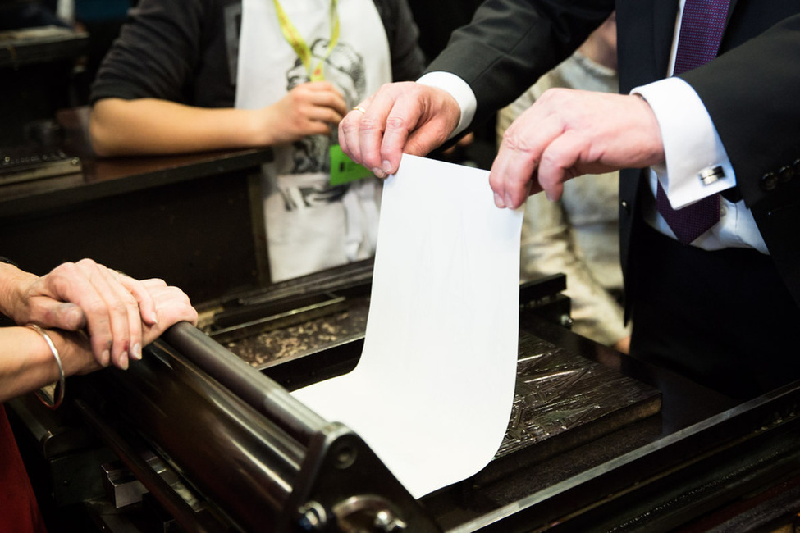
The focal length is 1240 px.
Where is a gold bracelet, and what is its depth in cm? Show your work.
Pixel: (58, 384)
Endpoints: (43, 330), (55, 407)
Apparent size = sqrt((55 - 43)^2 + (407 - 330)^2) = 78 px
Actual size ≈ 6.1 cm
Depth = focal length * actual size / apparent size = 1240 * 6.1 / 78 = 97.0 cm
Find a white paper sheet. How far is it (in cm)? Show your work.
Pixel: (434, 330)
Endpoints: (414, 494), (456, 165)
Apparent size = sqrt((456 - 414)^2 + (494 - 165)^2) = 332 px
Actual size ≈ 25.1 cm
Depth = focal length * actual size / apparent size = 1240 * 25.1 / 332 = 93.7 cm
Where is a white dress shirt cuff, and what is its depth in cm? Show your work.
Pixel: (685, 143)
Endpoints: (665, 79), (703, 197)
Apparent size = sqrt((703 - 665)^2 + (197 - 79)^2) = 124 px
Actual size ≈ 8.7 cm
Depth = focal length * actual size / apparent size = 1240 * 8.7 / 124 = 87.0 cm
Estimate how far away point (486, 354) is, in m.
0.91
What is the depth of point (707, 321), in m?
1.17
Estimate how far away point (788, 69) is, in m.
0.87
